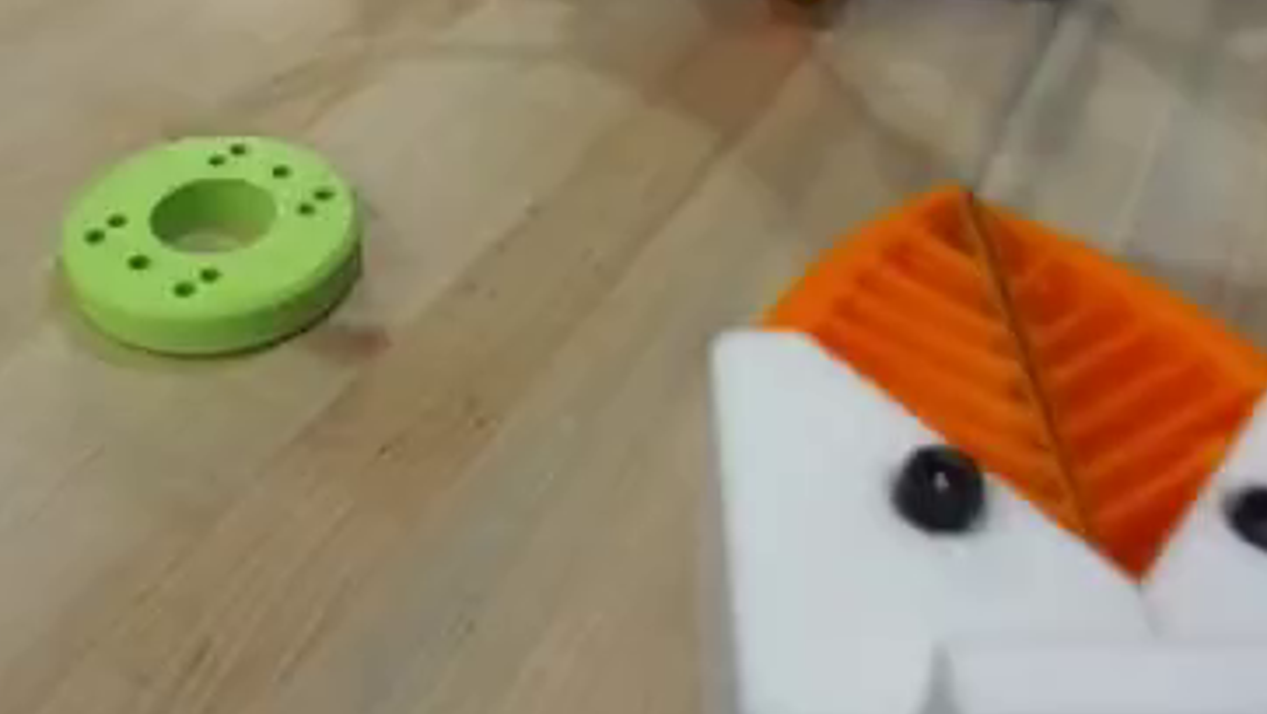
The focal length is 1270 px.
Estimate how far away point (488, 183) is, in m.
0.460
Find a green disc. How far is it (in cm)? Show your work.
Location: (211, 243)
Opposite edges: (61, 245), (358, 245)
Size in pixels = 358 - 61 = 297 px
Actual size ≈ 8.8 cm
Depth = focal length · actual size / size in pixels = 1270 · 8.8 / 297 = 37.6 cm
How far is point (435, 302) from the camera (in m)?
0.410
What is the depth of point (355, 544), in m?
0.336
